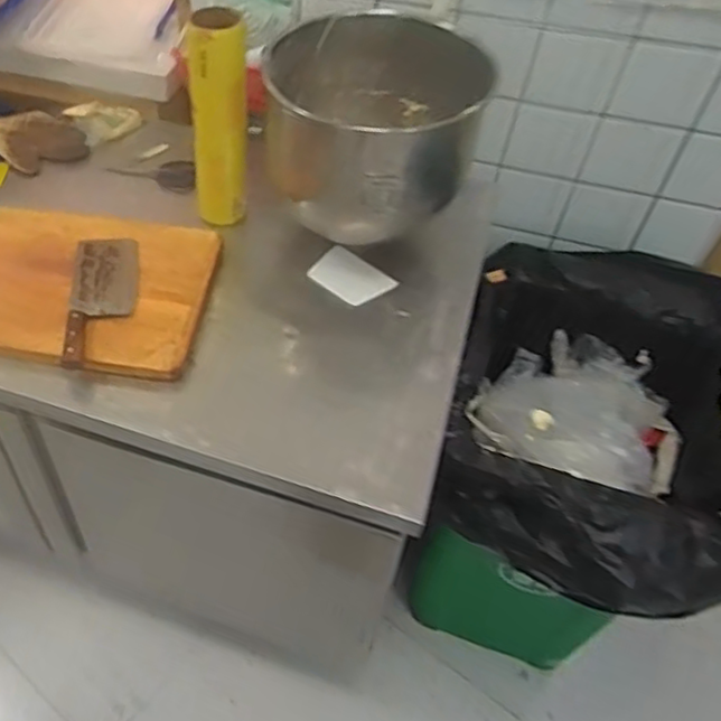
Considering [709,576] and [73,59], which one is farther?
[73,59]

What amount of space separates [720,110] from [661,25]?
0.19 metres

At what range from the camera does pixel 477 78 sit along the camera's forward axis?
125.9 cm

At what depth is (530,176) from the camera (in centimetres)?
157.4

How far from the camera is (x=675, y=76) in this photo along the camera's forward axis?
4.502 ft

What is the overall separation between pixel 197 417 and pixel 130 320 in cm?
19.2

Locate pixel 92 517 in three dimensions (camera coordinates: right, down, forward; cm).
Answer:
(-60.4, 35.2, 157.1)

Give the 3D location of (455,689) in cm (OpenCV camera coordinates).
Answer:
(17.0, 64.5, 153.4)

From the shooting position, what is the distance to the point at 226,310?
1.20 m

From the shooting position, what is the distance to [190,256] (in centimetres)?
120.5

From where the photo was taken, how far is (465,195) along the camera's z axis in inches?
52.13

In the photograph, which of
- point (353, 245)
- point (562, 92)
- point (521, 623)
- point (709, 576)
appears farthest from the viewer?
point (521, 623)

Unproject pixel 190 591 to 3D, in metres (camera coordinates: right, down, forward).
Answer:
(-0.378, 0.503, 1.580)

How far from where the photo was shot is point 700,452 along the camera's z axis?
4.217 feet

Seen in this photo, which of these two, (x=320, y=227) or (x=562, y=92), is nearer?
(x=320, y=227)

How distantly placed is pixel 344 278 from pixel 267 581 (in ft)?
2.36

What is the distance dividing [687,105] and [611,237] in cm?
29.9

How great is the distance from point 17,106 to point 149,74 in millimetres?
294

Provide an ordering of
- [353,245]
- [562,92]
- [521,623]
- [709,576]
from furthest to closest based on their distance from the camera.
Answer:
[521,623]
[562,92]
[353,245]
[709,576]

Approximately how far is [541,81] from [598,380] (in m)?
0.56

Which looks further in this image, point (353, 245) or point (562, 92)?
point (562, 92)

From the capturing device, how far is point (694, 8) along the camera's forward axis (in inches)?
50.53

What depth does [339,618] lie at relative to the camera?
1.52m
